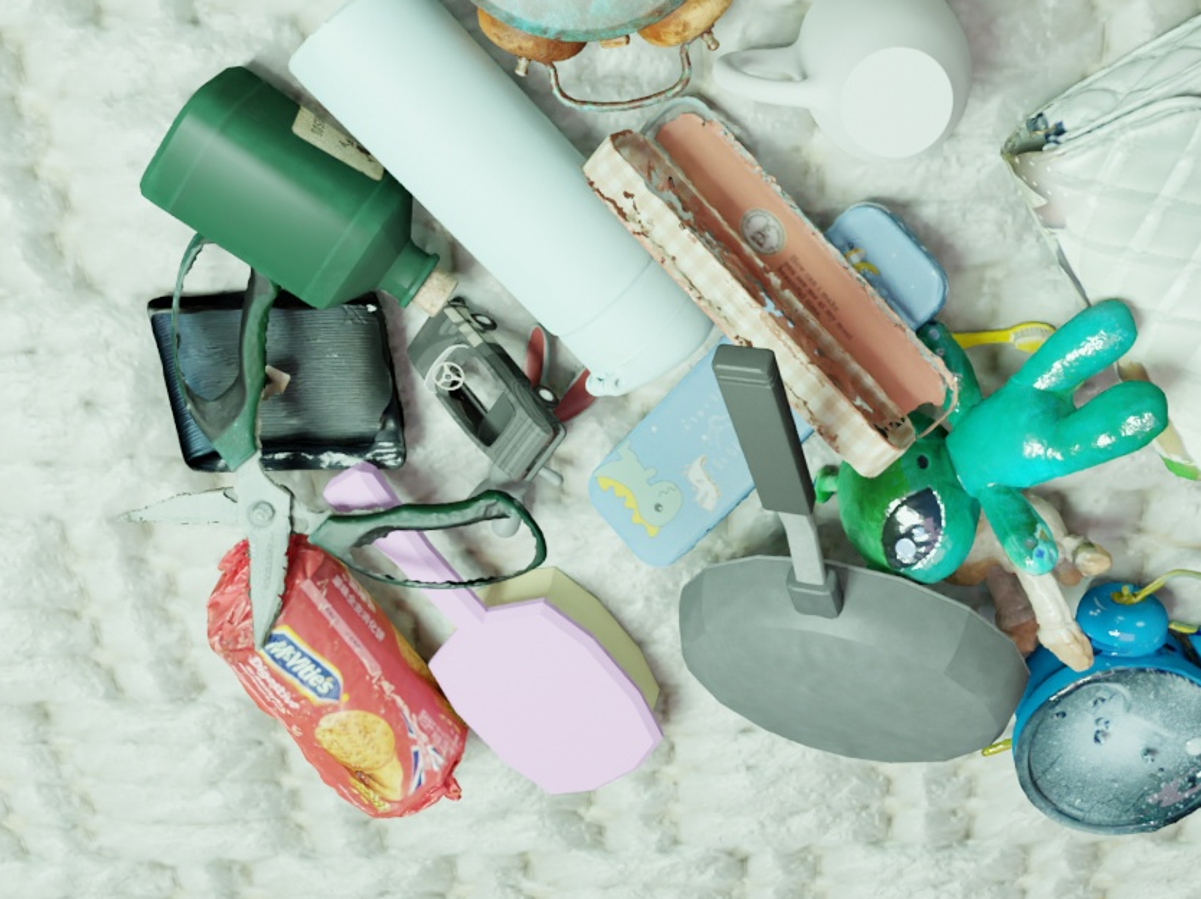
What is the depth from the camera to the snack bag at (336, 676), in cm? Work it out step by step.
Edge pixels: (239, 542), (454, 799)
Physical size across the view ≈ 17.6 cm
Apparent size = √((454 − 239)² + (799 − 542)²) = 335 px
Focal length ≈ 1320 px
Distance = focal length × physical size ÷ apparent size = 1320 × 17.6 ÷ 335 = 69.3 cm
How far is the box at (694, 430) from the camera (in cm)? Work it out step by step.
Edge pixels: (616, 535), (916, 238)
Physical size across the view ≈ 20.0 cm
Apparent size = √((916 − 616)² + (535 − 238)²) = 422 px
Distance = focal length × physical size ÷ apparent size = 1320 × 20.0 ÷ 422 = 62.6 cm
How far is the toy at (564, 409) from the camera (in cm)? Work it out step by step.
Edge pixels: (556, 337), (496, 535)
Physical size across the view ≈ 10.2 cm
Apparent size = √((556 − 496)² + (535 − 337)²) = 207 px
Distance = focal length × physical size ÷ apparent size = 1320 × 10.2 ÷ 207 = 65.0 cm
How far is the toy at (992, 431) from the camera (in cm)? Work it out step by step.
Edge pixels: (856, 549), (1128, 307)
Physical size across the view ≈ 16.7 cm
Apparent size = √((1128 − 856)² + (549 − 307)²) = 364 px
Distance = focal length × physical size ÷ apparent size = 1320 × 16.7 ÷ 364 = 60.6 cm
